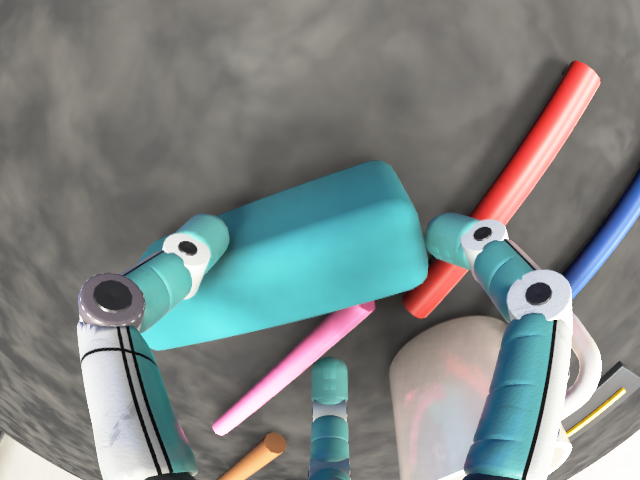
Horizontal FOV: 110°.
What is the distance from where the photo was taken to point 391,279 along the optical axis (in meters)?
0.100

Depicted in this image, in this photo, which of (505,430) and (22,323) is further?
(22,323)

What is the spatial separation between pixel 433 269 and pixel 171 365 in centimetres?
18.1

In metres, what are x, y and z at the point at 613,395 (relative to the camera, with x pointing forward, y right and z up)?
(0.229, 0.313, -0.166)

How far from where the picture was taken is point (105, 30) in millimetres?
102

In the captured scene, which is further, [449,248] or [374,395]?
[374,395]

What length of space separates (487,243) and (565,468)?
635mm

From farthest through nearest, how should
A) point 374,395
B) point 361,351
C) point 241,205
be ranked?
point 374,395, point 361,351, point 241,205

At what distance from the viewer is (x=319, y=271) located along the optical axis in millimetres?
99

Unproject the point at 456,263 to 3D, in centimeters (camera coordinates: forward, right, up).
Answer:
(9.4, 4.1, -0.7)

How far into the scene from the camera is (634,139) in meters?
0.117

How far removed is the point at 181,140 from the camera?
0.422ft

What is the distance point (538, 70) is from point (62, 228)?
0.831 ft

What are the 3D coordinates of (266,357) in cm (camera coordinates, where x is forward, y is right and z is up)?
(19.4, -3.3, -7.2)

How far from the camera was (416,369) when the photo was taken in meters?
0.160

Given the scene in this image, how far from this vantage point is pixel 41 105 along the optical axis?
116 mm

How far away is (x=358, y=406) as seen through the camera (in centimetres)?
22.1

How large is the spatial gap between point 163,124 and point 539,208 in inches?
7.05

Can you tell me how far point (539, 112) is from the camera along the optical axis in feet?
0.384

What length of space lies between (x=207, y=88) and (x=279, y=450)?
25.9 cm

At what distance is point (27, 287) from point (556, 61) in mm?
345

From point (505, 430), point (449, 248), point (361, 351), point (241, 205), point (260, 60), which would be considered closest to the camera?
point (505, 430)

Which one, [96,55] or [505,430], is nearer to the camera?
[505,430]
